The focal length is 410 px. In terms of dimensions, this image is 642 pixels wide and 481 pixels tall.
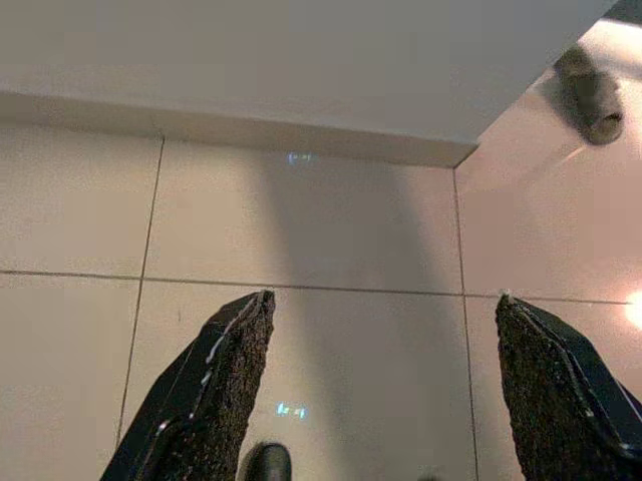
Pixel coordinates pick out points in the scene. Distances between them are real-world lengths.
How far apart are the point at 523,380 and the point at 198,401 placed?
0.069 metres

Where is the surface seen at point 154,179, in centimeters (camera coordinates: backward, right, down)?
(-71.7, -31.1, -10.7)

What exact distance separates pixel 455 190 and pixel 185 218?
1.742ft

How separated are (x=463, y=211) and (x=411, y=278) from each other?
7.19 inches

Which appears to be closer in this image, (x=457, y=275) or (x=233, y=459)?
(x=233, y=459)

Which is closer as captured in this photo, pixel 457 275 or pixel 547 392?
pixel 547 392

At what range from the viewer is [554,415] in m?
0.078

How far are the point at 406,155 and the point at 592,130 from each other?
1.462ft

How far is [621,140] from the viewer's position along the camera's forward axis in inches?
38.14

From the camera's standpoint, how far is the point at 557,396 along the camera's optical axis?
0.256 feet

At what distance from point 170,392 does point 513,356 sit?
77 millimetres

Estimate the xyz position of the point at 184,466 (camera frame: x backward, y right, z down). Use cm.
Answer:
(-6.6, -2.4, 3.7)

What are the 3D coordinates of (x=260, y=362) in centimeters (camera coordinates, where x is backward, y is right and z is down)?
(-10.8, -1.9, 3.2)

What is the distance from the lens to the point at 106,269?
25.59 inches

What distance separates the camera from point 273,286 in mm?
704

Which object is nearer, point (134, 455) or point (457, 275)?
point (134, 455)

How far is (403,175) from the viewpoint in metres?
0.832

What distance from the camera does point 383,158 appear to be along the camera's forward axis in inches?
32.78

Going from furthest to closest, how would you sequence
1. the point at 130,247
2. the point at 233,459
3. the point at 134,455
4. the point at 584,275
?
the point at 584,275 → the point at 130,247 → the point at 233,459 → the point at 134,455

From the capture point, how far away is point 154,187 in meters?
0.711

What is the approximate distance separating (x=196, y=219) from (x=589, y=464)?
2.274 ft

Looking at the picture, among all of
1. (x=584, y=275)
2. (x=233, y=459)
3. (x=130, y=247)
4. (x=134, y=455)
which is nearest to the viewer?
(x=134, y=455)

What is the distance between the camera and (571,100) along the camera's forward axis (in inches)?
38.32
